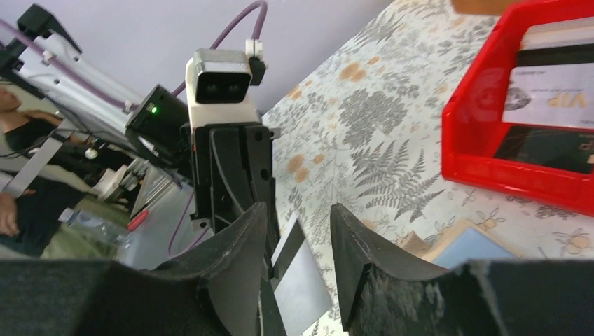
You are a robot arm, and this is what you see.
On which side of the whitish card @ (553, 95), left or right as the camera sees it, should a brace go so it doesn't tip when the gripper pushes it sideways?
right

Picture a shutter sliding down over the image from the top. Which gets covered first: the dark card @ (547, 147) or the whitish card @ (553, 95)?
the whitish card

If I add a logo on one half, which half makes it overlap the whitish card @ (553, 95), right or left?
right

